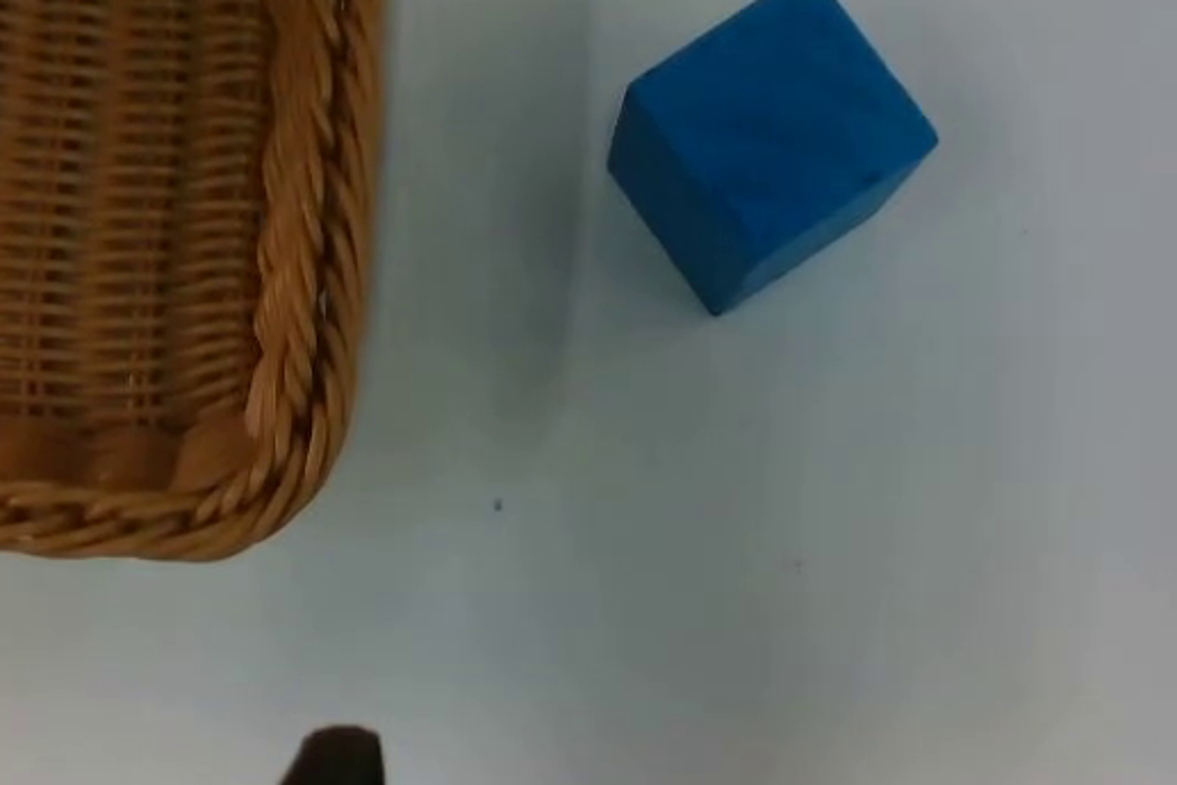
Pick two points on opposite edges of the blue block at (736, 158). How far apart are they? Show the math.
Real size ≈ 6.6 cm
Edge pixels: (646, 223), (879, 59)
Size in the image = √((879 - 646)² + (223 - 59)²) = 285 px
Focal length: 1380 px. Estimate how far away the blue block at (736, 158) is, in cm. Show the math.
Depth = focal length · real size / size in the image = 1380 · 6.6 / 285 = 32.0 cm
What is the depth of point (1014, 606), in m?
0.339
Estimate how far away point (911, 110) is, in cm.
30.8
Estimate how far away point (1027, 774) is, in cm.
33.3
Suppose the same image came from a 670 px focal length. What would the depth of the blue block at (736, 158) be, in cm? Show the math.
Depth = focal length · real size / size in the image = 670 · 6.6 / 285 = 15.5 cm
